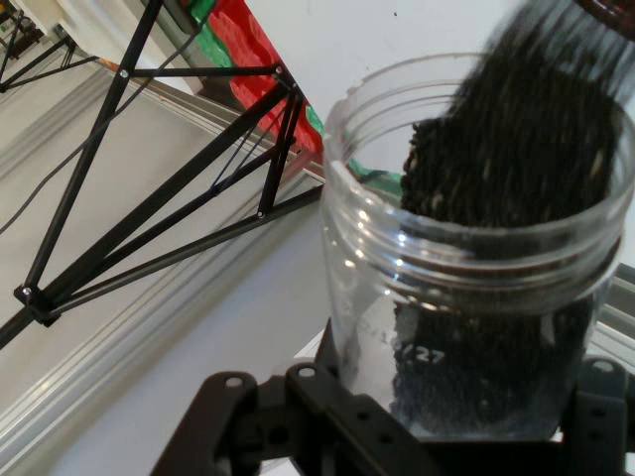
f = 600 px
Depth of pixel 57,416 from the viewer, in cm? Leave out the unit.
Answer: 94.8
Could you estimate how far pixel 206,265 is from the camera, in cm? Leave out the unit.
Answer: 100.3
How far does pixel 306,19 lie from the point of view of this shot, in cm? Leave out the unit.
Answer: 53.2
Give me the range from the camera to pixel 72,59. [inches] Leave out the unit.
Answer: 117.5
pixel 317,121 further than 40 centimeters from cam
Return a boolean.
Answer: true
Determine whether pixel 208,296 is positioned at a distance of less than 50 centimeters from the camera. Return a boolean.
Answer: false
